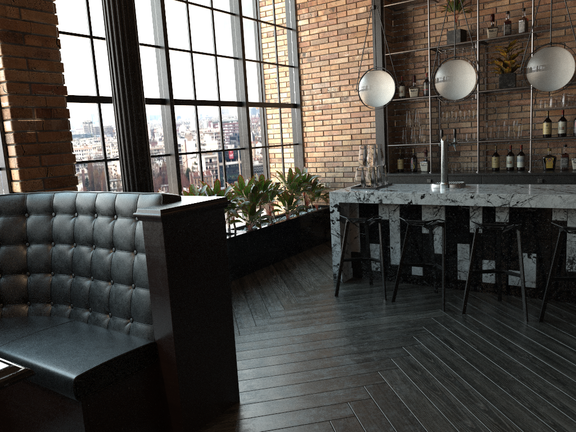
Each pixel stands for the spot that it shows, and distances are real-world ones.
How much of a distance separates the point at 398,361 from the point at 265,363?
85 cm

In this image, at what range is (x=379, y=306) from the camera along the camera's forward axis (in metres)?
4.17

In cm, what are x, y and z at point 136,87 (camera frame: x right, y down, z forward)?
(-96, -82, 317)

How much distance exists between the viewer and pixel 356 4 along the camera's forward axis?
6372 millimetres

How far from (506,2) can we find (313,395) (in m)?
5.16

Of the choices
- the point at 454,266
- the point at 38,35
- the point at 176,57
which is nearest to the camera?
the point at 38,35

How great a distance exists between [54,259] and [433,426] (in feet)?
7.43

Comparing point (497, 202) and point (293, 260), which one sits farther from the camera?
point (293, 260)

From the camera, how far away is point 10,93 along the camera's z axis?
3.62 m

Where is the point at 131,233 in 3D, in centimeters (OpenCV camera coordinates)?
(-80, 9, 257)

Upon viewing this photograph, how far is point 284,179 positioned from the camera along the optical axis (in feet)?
20.5

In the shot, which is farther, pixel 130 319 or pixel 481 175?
pixel 481 175

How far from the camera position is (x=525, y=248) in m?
4.09

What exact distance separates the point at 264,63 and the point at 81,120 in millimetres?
2822

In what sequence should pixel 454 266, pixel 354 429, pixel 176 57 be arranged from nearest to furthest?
pixel 354 429, pixel 454 266, pixel 176 57

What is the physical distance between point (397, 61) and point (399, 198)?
2928mm

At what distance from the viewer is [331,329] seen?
3734 mm

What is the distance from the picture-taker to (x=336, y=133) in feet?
22.4

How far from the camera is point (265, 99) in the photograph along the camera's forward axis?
6486mm

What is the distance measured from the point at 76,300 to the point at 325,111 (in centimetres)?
480

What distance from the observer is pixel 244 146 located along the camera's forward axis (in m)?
6.15

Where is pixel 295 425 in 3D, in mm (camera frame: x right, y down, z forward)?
(38, 1060, 2524)

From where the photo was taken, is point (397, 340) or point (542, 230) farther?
point (542, 230)
